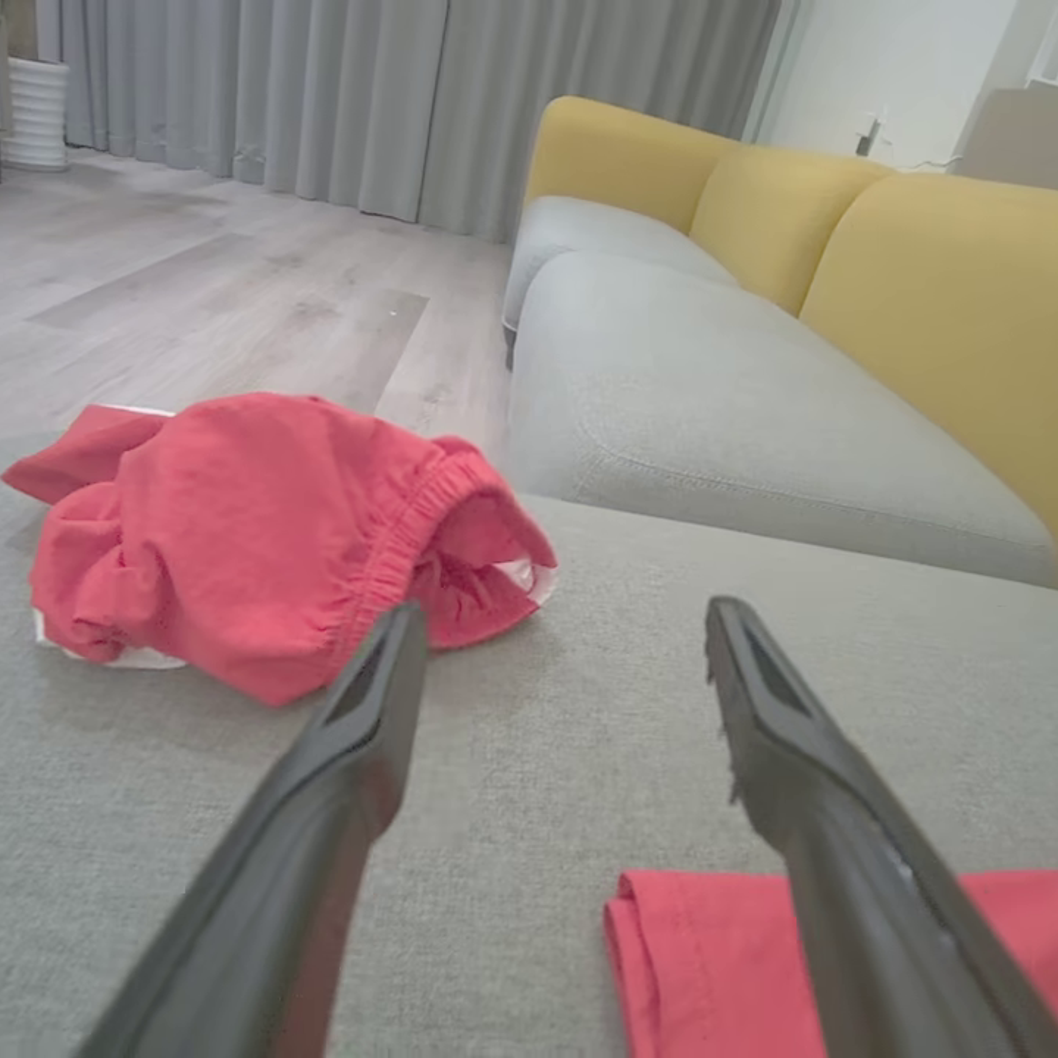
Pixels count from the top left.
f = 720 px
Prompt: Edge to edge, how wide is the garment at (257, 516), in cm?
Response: 10.8

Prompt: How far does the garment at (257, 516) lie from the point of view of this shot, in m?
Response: 0.251

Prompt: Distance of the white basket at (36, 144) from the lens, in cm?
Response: 254.2

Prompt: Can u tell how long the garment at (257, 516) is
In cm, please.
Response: 18.1

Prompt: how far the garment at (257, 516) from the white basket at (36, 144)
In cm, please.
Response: 329.2

